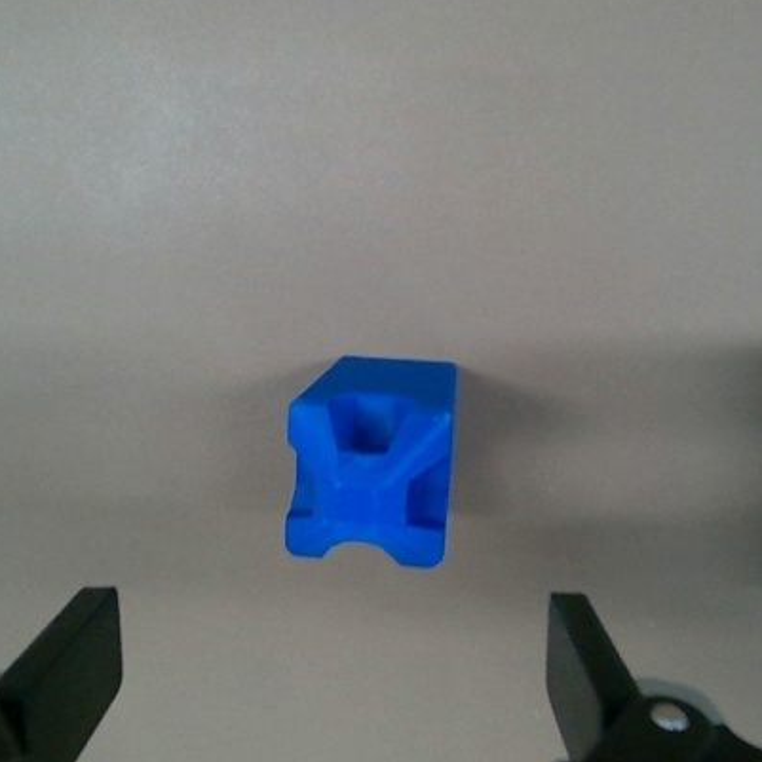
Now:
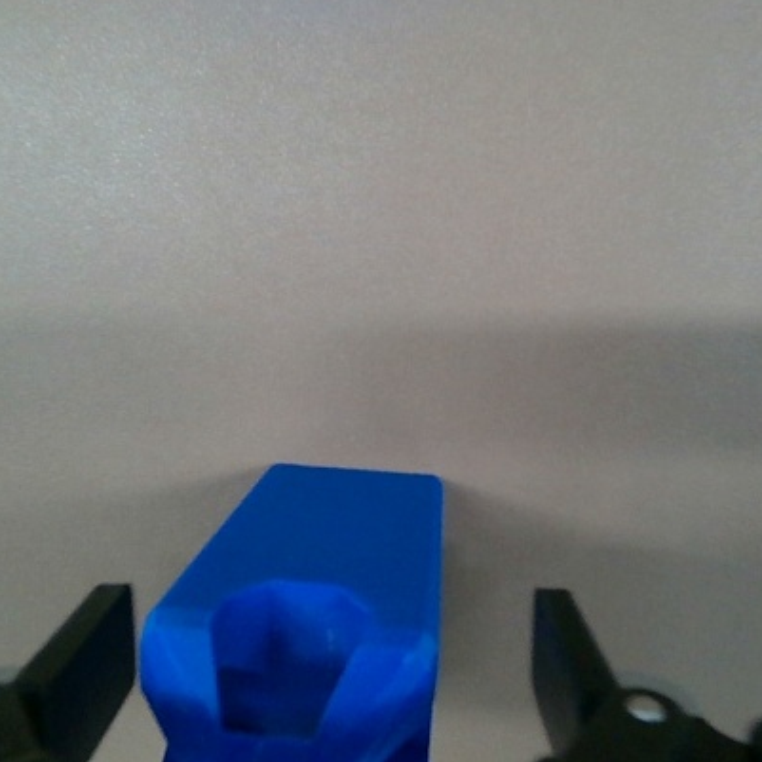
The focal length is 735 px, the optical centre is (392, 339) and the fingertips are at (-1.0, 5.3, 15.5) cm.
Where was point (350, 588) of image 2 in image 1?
[403, 396]
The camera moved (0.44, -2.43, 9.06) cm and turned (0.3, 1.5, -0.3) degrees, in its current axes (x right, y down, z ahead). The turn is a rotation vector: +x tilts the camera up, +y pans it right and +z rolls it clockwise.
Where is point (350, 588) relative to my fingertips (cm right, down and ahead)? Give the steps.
Match in image 1: (403, 396)
Lens distortion: small
Without the rotation = (403, 396) rotated by (-0.3, -1.5, 0.3) degrees = (383, 400)
Parallax in y = 400 - 588 = -188 px
Pixels from centre = 400 - 339 = 61 px
Depth = (focal length * move down - pixels from centre * move ahead) / parallax = (735 * (-2.43) - 61 * 9.06) / (-188) = (-1786.05 - 552.66) / (-188) = -2338.71 / (-188) = 12.4 cm
Right of the camera = (x - centre x) * depth / focal length = (350 - 392) * 12.4 / 735 = -0.7 cm
Down from the camera = (y - centre y) * depth / focal length = (588 - 339) * 12.4 / 735 = 4.2 cm
Offset = (right, down, depth) - fingertips = (-0.7, 4.2, 12.4) - (-1.0, 5.3, 15.5) = (0.3, -1.1, -3.1) cm
Would the fingertips close on that exact spot? maybe
